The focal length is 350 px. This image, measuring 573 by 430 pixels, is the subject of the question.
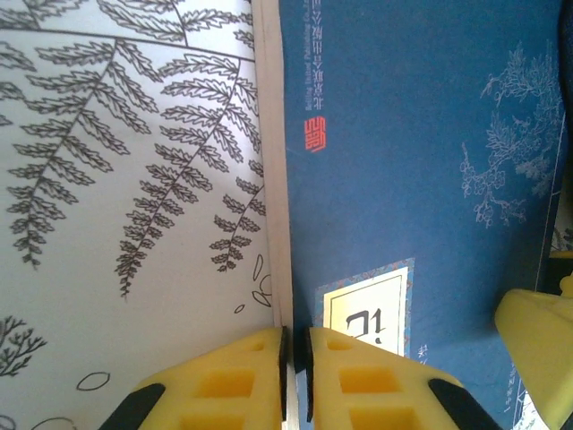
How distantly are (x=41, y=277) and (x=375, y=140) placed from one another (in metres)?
0.078

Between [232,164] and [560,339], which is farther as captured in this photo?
[560,339]

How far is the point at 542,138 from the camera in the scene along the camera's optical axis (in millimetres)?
120

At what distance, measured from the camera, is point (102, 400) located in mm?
78

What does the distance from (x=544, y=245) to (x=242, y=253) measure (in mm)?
127

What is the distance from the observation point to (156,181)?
0.073 m

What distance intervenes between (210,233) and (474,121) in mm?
82

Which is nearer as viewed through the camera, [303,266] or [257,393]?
[257,393]

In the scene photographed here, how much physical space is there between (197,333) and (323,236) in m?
0.039

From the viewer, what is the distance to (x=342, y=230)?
0.088 meters

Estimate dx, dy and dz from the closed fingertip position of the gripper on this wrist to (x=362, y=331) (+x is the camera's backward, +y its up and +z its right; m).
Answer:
(-0.005, 0.002, 0.019)

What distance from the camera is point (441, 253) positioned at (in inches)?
4.25

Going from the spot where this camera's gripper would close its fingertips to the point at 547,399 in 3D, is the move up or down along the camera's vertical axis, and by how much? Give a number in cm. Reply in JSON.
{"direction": "down", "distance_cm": 2.0}

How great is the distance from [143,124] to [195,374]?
50 millimetres

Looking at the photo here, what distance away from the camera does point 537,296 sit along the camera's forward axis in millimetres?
116

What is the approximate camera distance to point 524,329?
0.375 feet

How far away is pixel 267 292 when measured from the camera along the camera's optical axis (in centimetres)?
9.3

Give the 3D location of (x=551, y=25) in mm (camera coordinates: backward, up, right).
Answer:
(-108, 59, 81)

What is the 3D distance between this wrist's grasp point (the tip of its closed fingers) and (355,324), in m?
0.017

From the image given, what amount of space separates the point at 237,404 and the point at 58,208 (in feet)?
0.160

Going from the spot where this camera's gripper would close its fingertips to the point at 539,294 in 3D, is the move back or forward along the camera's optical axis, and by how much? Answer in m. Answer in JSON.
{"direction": "forward", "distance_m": 0.024}

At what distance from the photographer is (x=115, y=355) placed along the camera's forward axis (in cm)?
7.7

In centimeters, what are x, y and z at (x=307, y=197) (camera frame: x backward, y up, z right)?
(-8.1, 0.4, 0.4)

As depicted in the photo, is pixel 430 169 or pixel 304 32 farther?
pixel 430 169

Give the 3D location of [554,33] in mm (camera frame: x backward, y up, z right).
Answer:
(-109, 58, 84)
